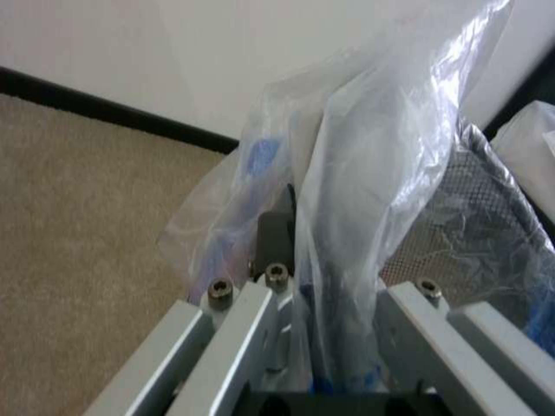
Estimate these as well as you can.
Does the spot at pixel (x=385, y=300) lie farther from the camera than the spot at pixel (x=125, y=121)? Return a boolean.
False
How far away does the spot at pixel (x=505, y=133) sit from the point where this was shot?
~1041 millimetres
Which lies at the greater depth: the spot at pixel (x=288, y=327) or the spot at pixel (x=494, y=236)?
The spot at pixel (x=494, y=236)
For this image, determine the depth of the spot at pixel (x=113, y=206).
~633 millimetres
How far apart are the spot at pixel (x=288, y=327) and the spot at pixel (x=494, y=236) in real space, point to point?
~158 millimetres
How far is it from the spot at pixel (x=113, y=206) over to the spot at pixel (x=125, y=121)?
~222 millimetres
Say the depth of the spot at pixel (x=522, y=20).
~879 millimetres
